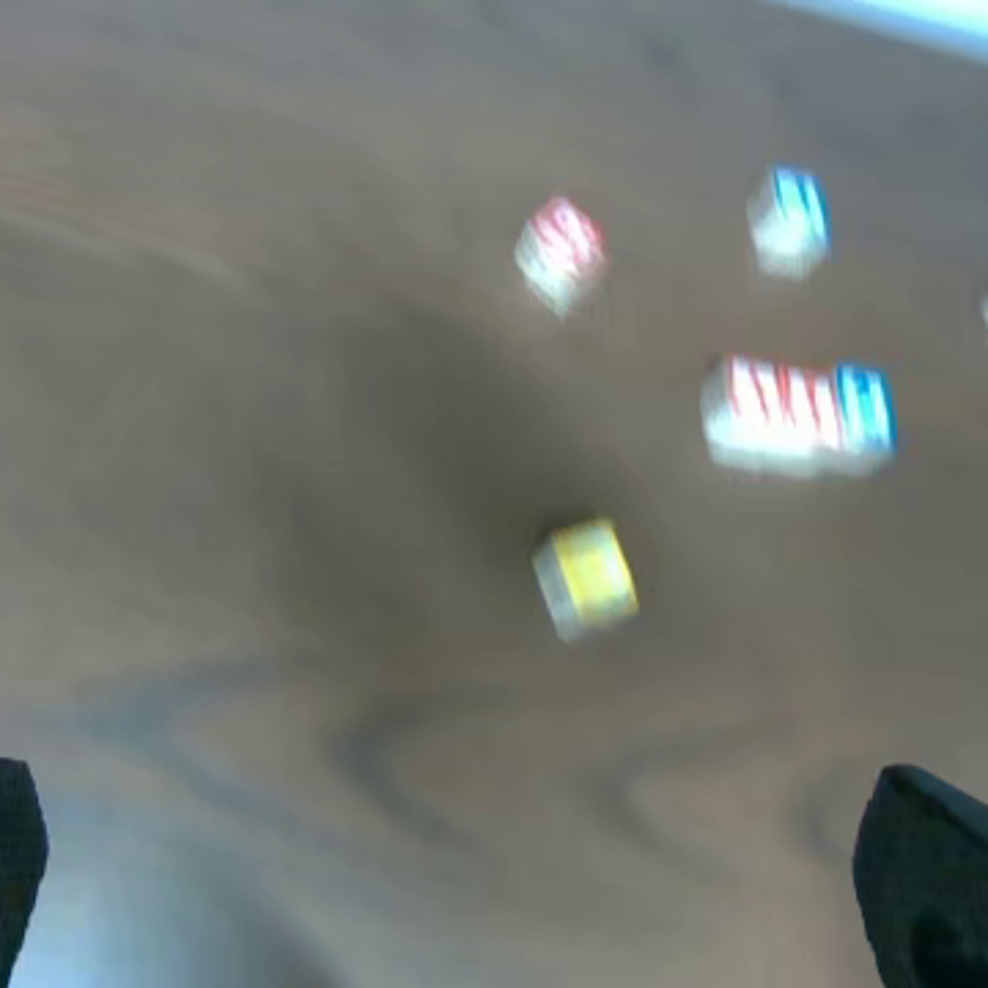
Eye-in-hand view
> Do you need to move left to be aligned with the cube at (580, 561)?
no
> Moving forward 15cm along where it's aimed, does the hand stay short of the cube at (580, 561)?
yes
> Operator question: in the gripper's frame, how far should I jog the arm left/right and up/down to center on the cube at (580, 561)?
right by 6.0cm, then down by 12.5cm
